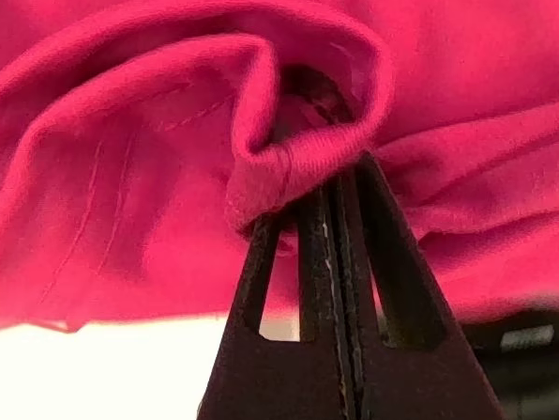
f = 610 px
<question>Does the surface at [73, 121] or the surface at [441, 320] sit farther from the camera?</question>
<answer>The surface at [73, 121]</answer>
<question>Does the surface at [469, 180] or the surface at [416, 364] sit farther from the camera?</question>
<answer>The surface at [469, 180]</answer>
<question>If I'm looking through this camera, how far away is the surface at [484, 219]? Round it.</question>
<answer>14 centimetres</answer>
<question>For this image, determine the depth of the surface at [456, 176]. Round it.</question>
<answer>14 centimetres</answer>
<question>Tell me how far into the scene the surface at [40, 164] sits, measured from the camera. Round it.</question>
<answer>13 centimetres</answer>
